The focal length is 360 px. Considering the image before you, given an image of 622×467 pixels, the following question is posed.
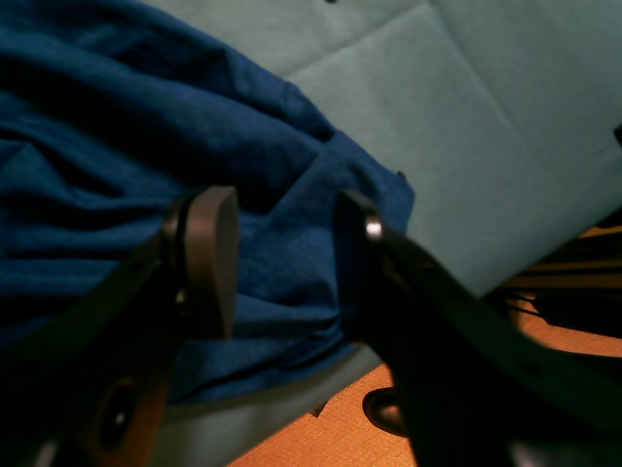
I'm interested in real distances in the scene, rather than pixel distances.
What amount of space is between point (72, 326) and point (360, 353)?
0.150 m

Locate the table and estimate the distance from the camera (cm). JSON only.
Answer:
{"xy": [516, 130], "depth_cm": 22.9}

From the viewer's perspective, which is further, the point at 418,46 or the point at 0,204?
the point at 418,46

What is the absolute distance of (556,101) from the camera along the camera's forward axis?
0.781 feet

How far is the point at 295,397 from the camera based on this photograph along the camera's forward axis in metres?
0.181

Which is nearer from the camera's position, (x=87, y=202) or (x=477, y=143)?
(x=87, y=202)

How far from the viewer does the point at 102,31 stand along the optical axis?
0.566 feet

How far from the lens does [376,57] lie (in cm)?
22.1

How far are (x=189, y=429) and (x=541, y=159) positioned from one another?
252mm

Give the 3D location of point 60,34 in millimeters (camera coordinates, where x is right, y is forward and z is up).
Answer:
(-134, 179, 107)

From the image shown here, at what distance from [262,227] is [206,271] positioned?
8.5 centimetres

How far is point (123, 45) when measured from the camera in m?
0.167

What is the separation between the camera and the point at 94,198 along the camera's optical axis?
15.6 cm

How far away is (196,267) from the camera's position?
8.2 cm

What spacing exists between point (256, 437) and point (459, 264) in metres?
0.143

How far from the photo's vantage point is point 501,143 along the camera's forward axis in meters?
0.226

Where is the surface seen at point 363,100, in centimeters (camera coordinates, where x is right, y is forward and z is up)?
(3.1, 21.4, 7.9)
